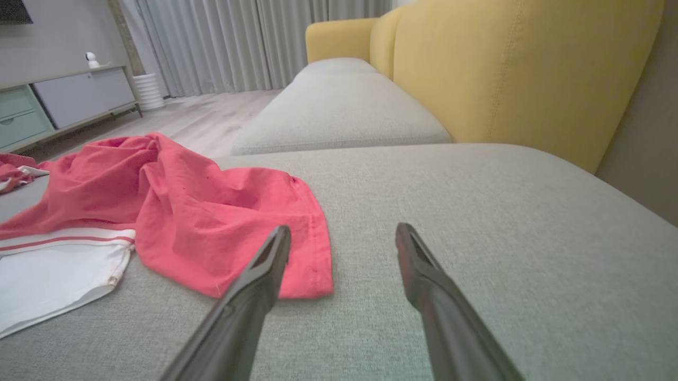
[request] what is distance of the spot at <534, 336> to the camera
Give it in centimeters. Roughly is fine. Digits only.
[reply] 16
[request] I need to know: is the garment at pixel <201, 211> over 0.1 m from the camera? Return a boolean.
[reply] True
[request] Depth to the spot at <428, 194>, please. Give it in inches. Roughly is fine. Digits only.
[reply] 11
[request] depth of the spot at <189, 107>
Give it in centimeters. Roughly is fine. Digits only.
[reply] 285
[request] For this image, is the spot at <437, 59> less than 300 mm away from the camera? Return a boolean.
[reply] False
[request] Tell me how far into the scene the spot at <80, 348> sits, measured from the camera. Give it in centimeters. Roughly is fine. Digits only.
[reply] 17
